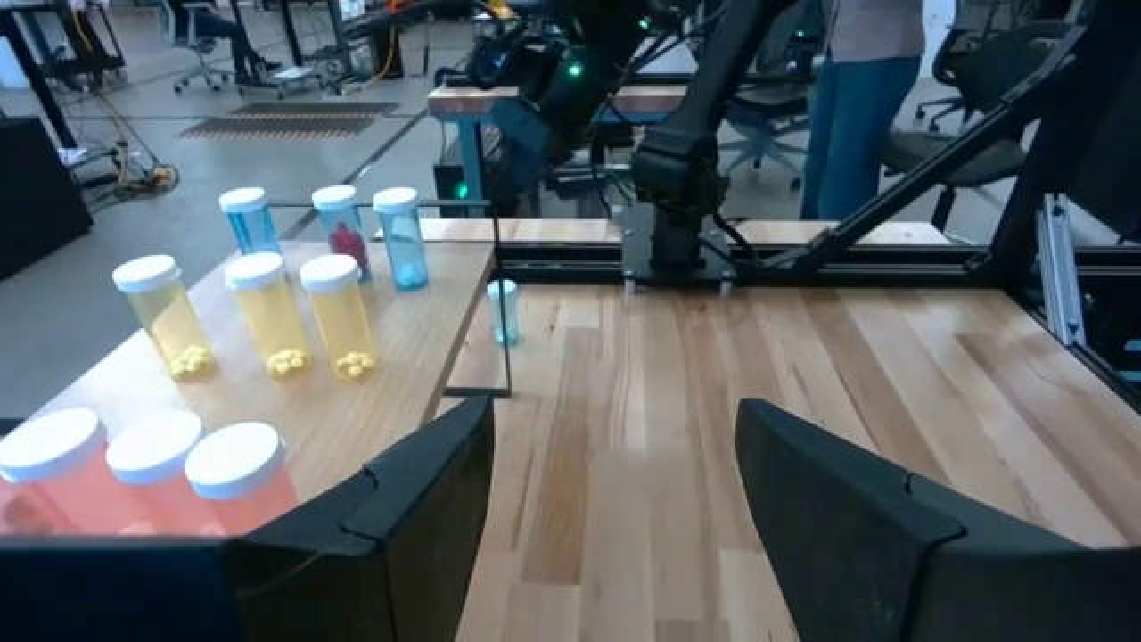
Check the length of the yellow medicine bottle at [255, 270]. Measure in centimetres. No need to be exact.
Around 7 cm, longest side.

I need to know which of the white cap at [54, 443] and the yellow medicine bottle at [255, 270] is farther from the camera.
The yellow medicine bottle is further away.

